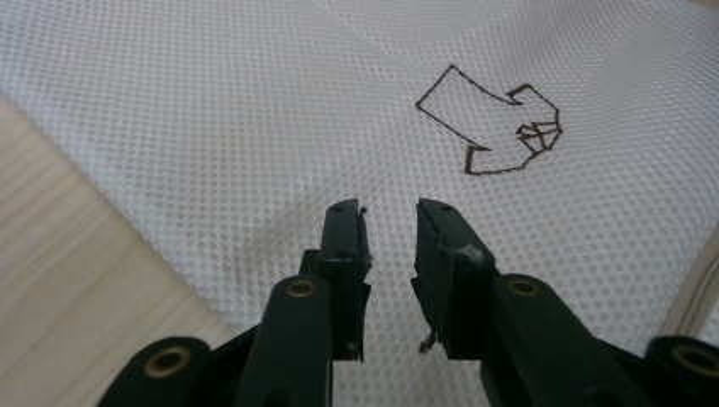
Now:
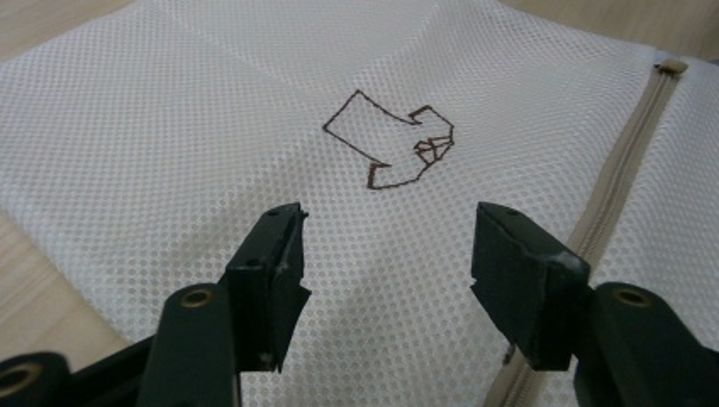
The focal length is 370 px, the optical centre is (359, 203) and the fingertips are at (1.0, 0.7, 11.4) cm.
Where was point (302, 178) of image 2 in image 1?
[396, 159]
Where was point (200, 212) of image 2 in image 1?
[291, 188]
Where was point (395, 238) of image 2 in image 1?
[500, 229]
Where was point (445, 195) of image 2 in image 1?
[557, 188]
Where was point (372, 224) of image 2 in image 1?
[471, 213]
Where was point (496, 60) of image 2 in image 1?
[600, 34]
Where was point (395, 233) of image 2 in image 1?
[499, 223]
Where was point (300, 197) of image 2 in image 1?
[395, 179]
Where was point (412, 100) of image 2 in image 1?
[511, 77]
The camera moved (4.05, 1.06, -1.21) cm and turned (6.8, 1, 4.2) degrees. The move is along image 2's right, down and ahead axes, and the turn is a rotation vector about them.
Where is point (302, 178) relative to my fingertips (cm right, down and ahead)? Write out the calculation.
In image 1: (396, 159)
Lens distortion: small
Without the rotation = (396, 159) rotated by (-6.8, -1, -4.2) degrees = (388, 201)
Parallax in x = 388 - 302 = 86 px
Pixels from centre = 388 - 359 = 29 px
Depth = (focal length * move right - pixels from centre * move ahead) / parallax = (370 * 4.05 - 29 * (-1.21)) / 86 = (1498.5 - (-35.09)) / 86 = 1533.59 / 86 = 17.8 cm
Right of the camera = (x - centre x) * depth / focal length = (302 - 359) * 17.8 / 370 = -2.7 cm
Down from the camera = (y - centre y) * depth / focal length = (178 - 203) * 17.8 / 370 = -1.2 cm
From the fingertips = (right, down, depth) - fingertips = (-2.7, -1.2, 17.8) - (1.0, 0.7, 11.4) = (-3.7, -1.9, 6.4) cm
Between the fingers? no
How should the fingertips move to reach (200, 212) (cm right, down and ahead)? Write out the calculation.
In image 1: (291, 188)
Lens distortion: small
Without the rotation = (291, 188) rotated by (-6.8, -1, -4.2) degrees = (285, 237)
Parallax in x = 285 - 200 = 85 px
Pixels from centre = 285 - 359 = -74 px
Depth = (focal length * move right - pixels from centre * move ahead) / parallax = (370 * 4.05 - (-74) * (-1.21)) / 85 = (1498.5 - 89.54) / 85 = 1408.96 / 85 = 16.6 cm
Right of the camera = (x - centre x) * depth / focal length = (200 - 359) * 16.6 / 370 = -7.1 cm
Down from the camera = (y - centre y) * depth / focal length = (212 - 203) * 16.6 / 370 = 0.4 cm
From the fingertips = (right, down, depth) - fingertips = (-7.1, 0.4, 16.6) - (1.0, 0.7, 11.4) = (-8.1, -0.3, 5.2) cm
Between the fingers? no
